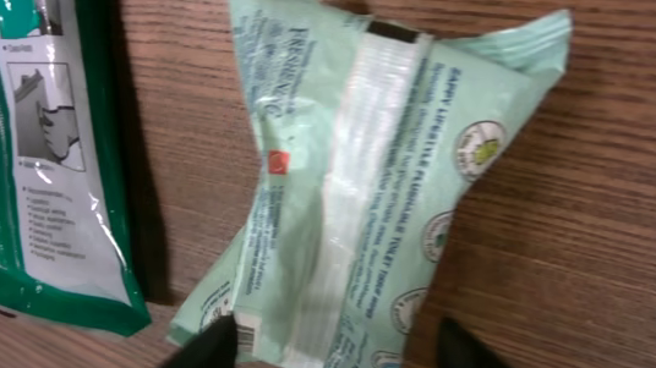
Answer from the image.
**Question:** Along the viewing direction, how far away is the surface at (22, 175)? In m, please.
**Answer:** Looks like 0.172 m.

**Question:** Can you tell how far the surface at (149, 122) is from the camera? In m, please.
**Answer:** 0.154 m from the camera.

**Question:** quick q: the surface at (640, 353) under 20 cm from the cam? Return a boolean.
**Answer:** True

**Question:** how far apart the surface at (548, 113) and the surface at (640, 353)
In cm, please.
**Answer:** approx 7.2 cm

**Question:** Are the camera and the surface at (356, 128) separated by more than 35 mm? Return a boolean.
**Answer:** True

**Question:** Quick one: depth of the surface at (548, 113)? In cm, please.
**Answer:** I'd estimate 10.2 cm.

